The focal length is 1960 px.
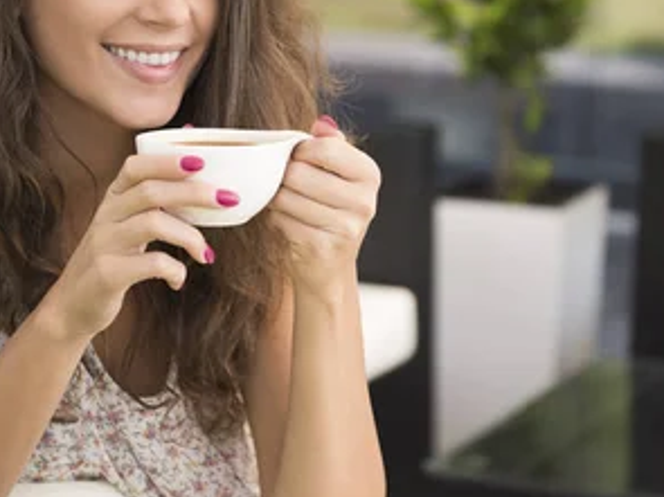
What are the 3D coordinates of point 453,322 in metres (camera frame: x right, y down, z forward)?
(0.27, 0.16, 4.29)

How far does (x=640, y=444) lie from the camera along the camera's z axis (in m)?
3.04

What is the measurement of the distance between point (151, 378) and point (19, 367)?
38 cm

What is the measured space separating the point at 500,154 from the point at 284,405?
2.70 meters

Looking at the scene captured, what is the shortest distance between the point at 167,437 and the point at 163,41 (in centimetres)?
39

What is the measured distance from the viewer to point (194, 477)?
72.3 inches

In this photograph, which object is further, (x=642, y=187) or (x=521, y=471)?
(x=642, y=187)

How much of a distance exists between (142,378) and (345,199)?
17.4 inches

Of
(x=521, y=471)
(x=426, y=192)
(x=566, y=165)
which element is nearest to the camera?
(x=521, y=471)

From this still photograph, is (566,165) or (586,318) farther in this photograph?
(566,165)

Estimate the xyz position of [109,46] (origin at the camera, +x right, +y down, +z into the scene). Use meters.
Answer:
(-0.19, -0.17, 1.65)

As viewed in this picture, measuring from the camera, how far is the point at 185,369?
72.4 inches

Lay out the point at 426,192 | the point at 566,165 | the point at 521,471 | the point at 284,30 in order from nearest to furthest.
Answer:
1. the point at 284,30
2. the point at 521,471
3. the point at 426,192
4. the point at 566,165

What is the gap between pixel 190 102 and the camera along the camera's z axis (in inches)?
70.7

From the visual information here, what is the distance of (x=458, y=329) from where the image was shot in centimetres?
429

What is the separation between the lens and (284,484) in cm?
179

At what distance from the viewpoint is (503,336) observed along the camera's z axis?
168 inches

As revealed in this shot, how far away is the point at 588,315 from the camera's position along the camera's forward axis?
439cm

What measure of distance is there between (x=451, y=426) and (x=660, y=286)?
0.63 meters

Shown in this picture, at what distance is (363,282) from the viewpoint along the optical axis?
3759mm

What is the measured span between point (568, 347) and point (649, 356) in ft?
1.47

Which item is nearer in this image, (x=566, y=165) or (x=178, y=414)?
(x=178, y=414)

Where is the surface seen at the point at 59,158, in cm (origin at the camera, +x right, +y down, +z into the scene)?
(-25, -8, 179)
